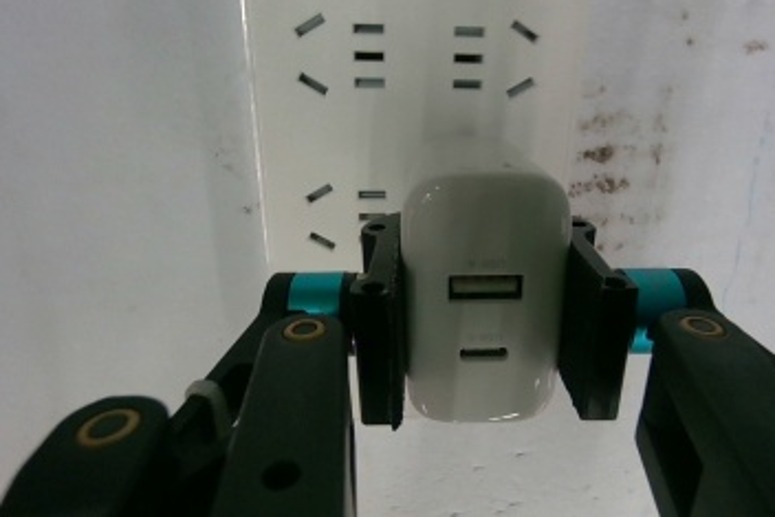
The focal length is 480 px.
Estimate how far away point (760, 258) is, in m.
0.184
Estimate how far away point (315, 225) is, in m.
0.135
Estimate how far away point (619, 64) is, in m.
0.154
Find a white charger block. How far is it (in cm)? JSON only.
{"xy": [487, 207], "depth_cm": 8.8}
